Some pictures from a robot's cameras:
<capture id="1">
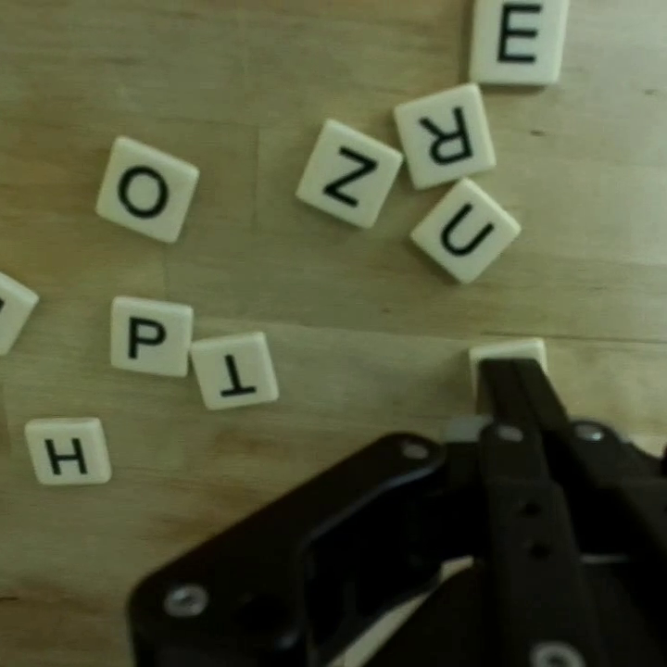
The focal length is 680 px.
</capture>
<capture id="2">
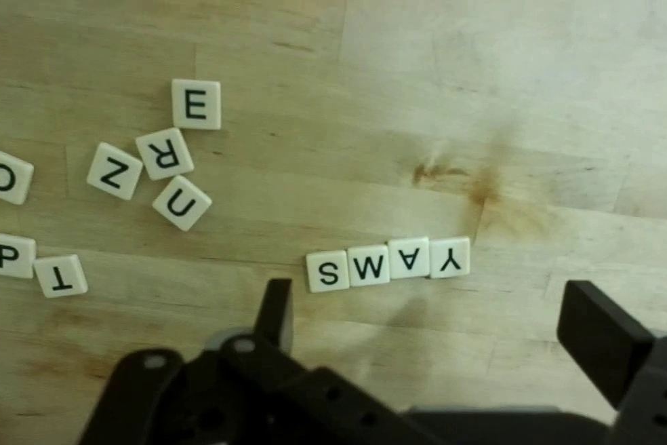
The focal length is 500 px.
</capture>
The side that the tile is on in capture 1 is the right.
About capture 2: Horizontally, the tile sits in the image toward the left.
